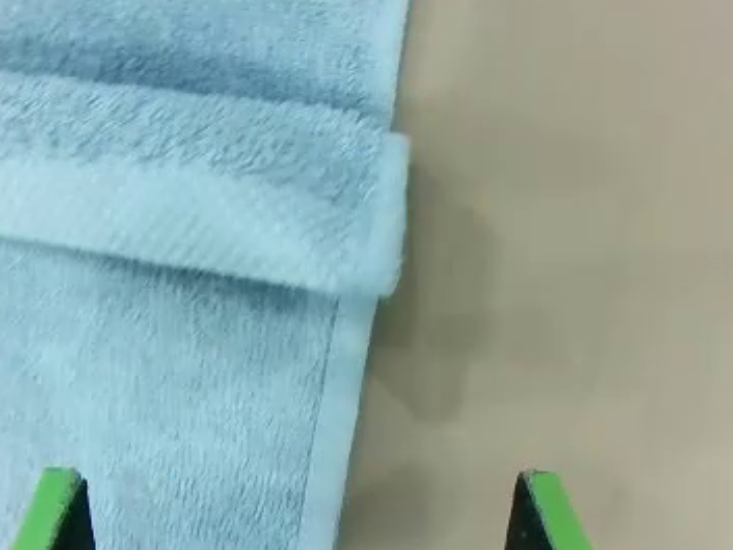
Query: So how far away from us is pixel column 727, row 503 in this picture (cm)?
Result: 17 cm
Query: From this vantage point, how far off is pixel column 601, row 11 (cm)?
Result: 14 cm
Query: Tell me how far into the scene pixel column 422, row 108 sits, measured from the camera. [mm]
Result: 144 mm
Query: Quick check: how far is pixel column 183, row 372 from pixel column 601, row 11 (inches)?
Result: 5 in
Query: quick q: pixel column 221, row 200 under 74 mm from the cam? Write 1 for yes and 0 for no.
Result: 0
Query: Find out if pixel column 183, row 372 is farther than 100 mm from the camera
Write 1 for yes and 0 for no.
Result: 1
